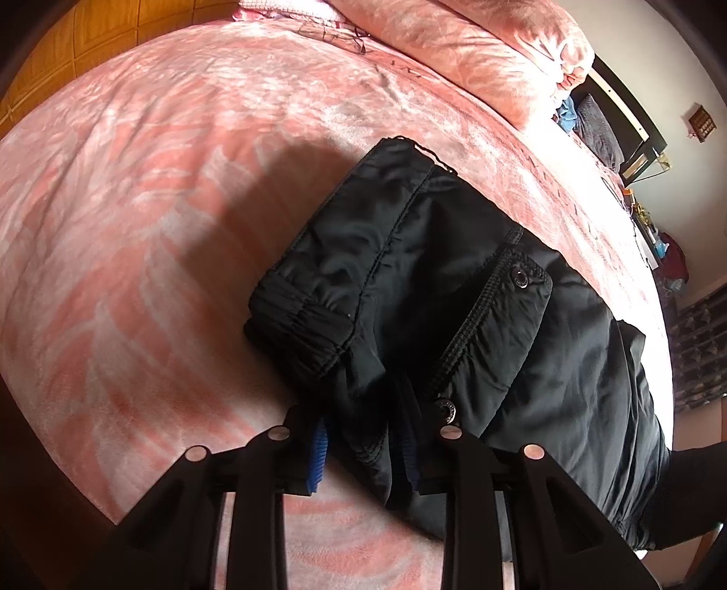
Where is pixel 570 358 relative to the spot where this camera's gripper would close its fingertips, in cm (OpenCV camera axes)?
(12.3, -0.5, 0.0)

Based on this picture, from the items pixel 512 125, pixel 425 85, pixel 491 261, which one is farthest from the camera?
pixel 512 125

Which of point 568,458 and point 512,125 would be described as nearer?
point 568,458

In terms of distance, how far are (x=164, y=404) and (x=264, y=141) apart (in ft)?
0.60

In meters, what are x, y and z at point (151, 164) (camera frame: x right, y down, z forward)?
(-0.145, -0.099, 0.131)

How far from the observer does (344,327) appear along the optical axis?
0.332 ft

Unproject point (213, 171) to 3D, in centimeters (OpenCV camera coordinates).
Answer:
(-9.7, -8.9, 14.7)

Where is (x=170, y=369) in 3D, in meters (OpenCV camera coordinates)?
(-0.086, 0.027, 0.101)

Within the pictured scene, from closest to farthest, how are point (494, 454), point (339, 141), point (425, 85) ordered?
point (494, 454) < point (339, 141) < point (425, 85)

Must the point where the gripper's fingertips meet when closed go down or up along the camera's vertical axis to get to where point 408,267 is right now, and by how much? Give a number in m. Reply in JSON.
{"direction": "up", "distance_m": 0.053}

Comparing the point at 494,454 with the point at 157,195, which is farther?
the point at 157,195

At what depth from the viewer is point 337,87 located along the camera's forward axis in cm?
24.1

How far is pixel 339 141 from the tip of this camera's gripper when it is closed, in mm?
184

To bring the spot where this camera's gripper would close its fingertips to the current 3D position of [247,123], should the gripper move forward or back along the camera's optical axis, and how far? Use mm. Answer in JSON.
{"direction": "forward", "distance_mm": 41}

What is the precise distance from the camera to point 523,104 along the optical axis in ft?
1.24

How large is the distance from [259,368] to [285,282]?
4.3cm

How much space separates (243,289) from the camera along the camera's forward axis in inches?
5.08

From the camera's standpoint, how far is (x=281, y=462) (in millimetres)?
67

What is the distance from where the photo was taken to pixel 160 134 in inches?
5.54

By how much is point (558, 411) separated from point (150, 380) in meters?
0.21

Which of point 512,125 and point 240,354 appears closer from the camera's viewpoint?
point 240,354

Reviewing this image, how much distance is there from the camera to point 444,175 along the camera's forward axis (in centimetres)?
14.1

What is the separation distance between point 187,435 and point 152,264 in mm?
87

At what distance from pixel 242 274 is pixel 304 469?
100mm

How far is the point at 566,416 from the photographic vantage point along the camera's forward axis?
0.12 m

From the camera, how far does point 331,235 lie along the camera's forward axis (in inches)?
4.36
